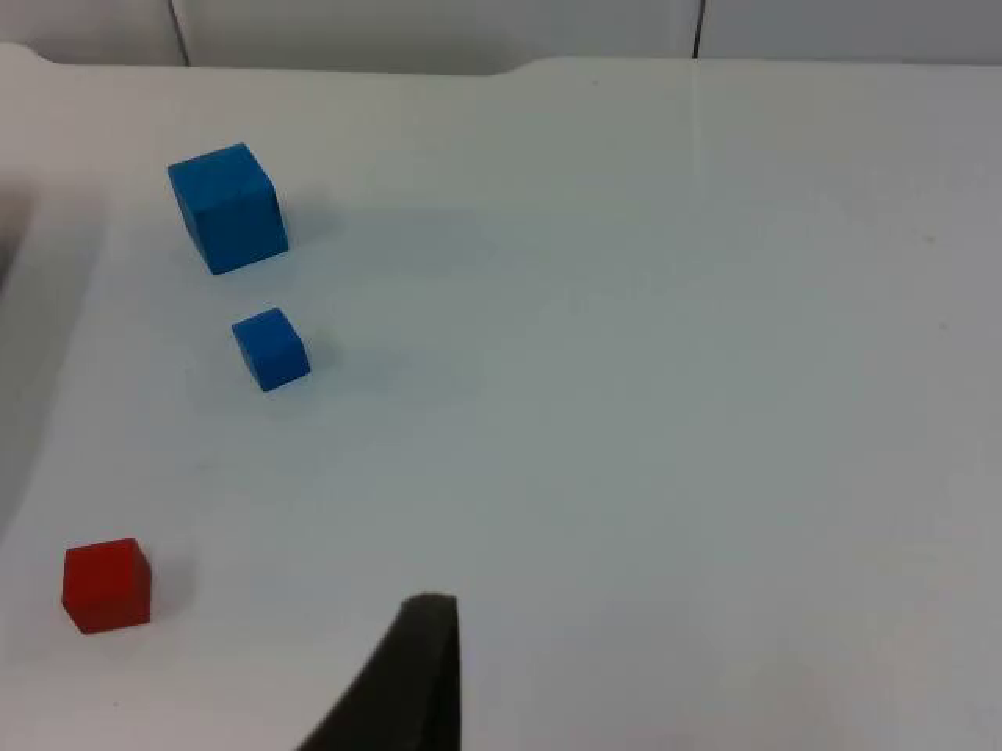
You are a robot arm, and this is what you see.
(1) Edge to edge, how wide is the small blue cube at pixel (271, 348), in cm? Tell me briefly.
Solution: Looks like 3 cm.
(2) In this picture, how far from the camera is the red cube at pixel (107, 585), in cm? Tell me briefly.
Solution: 41 cm or so.
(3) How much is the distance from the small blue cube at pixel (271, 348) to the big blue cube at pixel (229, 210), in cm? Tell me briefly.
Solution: My estimate is 10 cm.
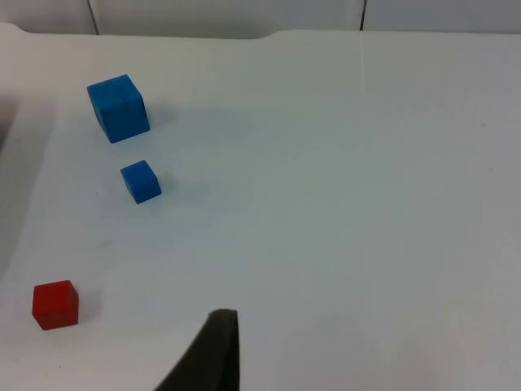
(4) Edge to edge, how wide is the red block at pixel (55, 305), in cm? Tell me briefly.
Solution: Looks like 4 cm.
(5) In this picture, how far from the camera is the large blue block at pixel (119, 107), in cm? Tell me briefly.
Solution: 55 cm or so.
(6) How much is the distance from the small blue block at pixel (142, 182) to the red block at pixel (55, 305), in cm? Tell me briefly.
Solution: My estimate is 15 cm.
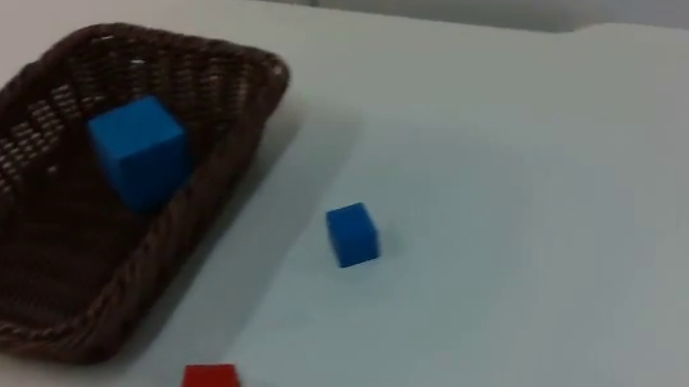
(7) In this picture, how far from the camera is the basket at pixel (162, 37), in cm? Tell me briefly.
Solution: 62 cm or so.
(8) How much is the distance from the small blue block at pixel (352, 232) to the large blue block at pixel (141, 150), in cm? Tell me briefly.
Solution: My estimate is 15 cm.
